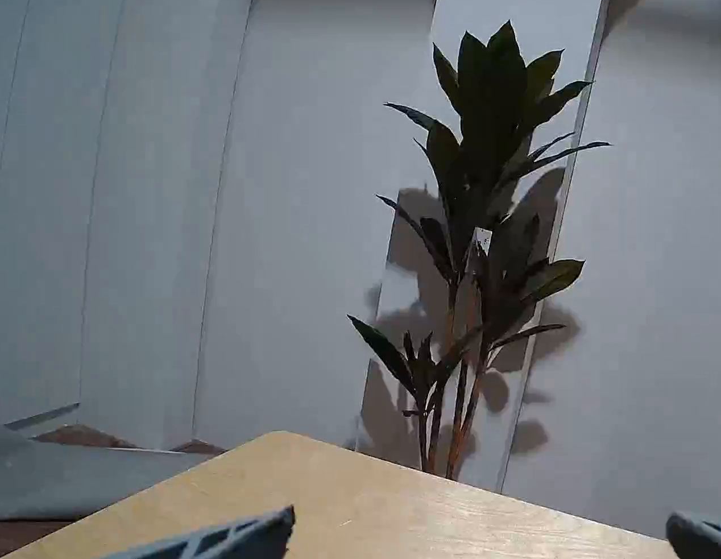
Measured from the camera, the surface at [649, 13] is 1652 millimeters away.
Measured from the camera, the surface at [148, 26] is 2145 millimeters away.
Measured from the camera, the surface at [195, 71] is 2066 millimeters away.
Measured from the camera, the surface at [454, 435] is 1631 millimeters away.
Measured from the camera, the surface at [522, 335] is 1579 millimeters away.
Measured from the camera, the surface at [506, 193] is 1639 millimeters away.
